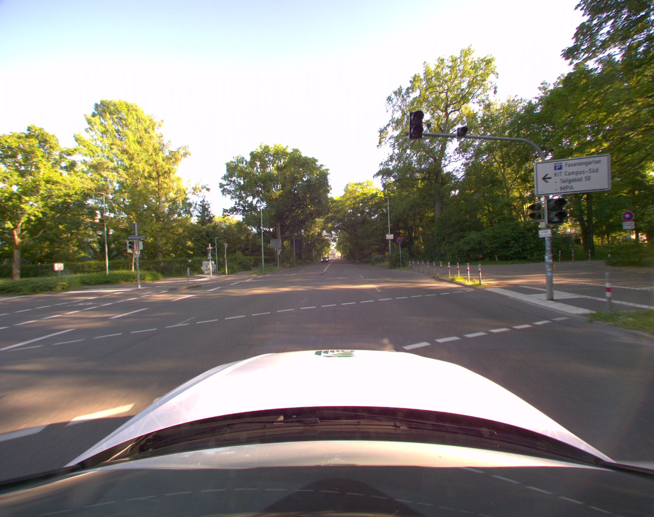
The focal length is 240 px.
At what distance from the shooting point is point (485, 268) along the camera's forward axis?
19.0 metres

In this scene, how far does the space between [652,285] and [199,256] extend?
129 ft

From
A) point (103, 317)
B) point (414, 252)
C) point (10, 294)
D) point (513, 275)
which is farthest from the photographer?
point (414, 252)

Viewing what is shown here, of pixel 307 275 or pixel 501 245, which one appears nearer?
pixel 307 275

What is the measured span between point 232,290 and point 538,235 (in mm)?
25995

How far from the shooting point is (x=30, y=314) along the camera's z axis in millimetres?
9558

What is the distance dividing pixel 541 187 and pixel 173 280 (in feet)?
91.0

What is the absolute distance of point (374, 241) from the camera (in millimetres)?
40138

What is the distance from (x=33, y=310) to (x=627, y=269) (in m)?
28.6

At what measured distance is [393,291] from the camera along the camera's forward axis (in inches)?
412

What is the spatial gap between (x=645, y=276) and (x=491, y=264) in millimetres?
12630

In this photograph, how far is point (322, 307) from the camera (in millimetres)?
7562

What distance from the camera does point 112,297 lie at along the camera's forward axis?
13.2m

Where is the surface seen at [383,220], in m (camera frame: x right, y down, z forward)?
(9.01, -6.33, 42.46)

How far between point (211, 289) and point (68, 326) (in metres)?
7.64

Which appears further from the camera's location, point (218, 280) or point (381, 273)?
point (218, 280)

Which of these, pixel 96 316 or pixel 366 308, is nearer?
pixel 366 308

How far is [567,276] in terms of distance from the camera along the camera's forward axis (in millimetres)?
12215

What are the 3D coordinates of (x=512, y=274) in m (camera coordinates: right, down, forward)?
(10.68, 1.01, 14.47)

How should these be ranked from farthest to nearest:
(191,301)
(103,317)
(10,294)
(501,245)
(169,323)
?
(501,245) → (10,294) → (191,301) → (103,317) → (169,323)

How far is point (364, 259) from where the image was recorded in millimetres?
45551

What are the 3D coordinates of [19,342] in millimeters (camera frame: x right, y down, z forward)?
(-7584, 2056, 5947)

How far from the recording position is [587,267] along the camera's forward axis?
15.4 m
